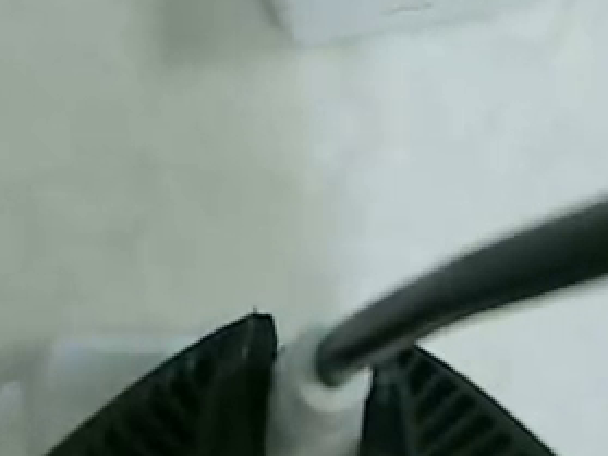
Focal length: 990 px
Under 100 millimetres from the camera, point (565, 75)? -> nope
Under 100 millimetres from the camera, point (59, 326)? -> nope
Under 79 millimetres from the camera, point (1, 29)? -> nope
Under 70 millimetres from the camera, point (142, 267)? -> nope
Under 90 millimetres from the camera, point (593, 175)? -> nope
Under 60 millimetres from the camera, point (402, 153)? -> nope
